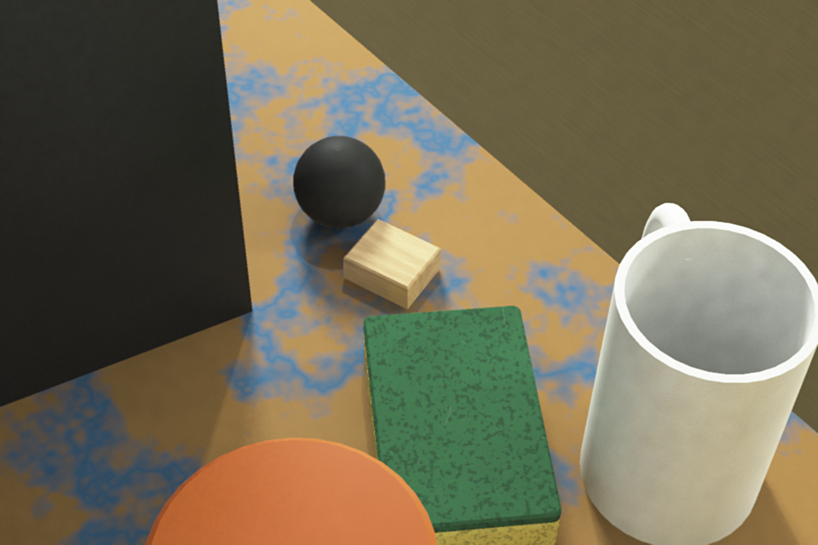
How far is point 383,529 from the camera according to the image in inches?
13.46

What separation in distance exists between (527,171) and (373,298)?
1.774ft

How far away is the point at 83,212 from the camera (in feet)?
1.601

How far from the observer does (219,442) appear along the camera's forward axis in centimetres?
53.1

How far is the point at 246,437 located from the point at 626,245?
0.559 meters

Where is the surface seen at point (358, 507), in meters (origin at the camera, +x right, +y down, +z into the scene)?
(-0.013, 0.059, 0.346)

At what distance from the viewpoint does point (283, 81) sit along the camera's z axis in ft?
2.183

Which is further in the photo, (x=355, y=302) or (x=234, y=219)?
(x=355, y=302)

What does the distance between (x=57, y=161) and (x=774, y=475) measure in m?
0.288

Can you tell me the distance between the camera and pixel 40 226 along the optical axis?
0.483m

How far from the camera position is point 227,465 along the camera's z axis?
353 millimetres

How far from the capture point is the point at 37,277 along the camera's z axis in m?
0.500

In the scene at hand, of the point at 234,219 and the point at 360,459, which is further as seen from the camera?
the point at 234,219

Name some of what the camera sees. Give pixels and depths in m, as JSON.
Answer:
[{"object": "block", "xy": [392, 263], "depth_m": 0.572}, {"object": "mug", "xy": [676, 417], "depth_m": 0.445}]

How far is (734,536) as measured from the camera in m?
0.508

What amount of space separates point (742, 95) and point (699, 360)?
1.233 feet

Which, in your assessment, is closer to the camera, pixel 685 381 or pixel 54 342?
pixel 685 381

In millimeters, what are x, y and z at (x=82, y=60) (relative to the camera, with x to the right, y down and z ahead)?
(-104, -68, 441)
